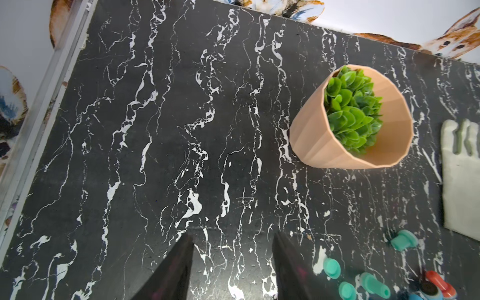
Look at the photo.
Where, right or left, would the green plant at (352,103) be in a left-right mirrored copy of the picture?
left
After the wrist spins the camera 360 degrees about its viewing axis, where does the plant pot at (317,147) appear, right or left?
right
